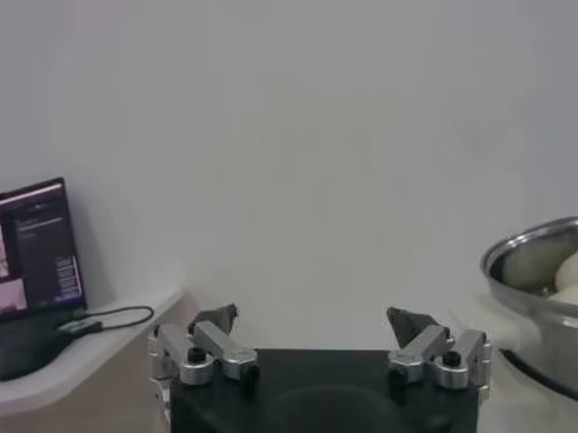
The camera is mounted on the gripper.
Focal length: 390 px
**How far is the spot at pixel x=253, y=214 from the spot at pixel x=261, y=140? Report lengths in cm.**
My estimate is 13.1cm.

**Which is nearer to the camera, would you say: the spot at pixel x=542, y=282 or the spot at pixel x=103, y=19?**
The spot at pixel x=542, y=282 is closer.

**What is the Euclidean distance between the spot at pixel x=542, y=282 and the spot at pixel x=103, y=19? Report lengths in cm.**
Estimated: 81.3cm.

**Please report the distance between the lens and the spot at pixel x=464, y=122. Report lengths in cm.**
That's 63.2cm.

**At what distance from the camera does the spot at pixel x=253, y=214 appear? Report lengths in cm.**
The camera is 69.3cm from the spot at pixel x=253, y=214.

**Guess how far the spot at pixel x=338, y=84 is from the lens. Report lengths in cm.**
Roughly 66.1cm from the viewpoint.

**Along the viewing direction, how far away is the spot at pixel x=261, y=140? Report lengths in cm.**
About 68.5cm.

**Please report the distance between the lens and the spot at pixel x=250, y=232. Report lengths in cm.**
Depth: 69.6cm.

